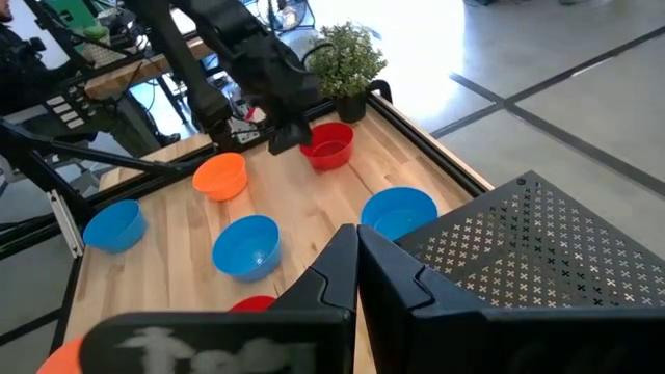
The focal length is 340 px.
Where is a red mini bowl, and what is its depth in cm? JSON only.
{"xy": [326, 154], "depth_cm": 73.3}
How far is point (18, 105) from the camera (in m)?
1.607
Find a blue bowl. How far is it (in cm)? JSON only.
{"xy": [245, 249], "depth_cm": 59.9}
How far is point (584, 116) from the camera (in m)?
1.790
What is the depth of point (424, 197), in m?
0.536
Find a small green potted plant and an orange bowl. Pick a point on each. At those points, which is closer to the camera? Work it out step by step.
Small green potted plant: at (347, 62), depth ≈ 66.7 cm
Orange bowl: at (220, 176), depth ≈ 75.3 cm
Depths: 66.7 < 75.3
Closer: small green potted plant
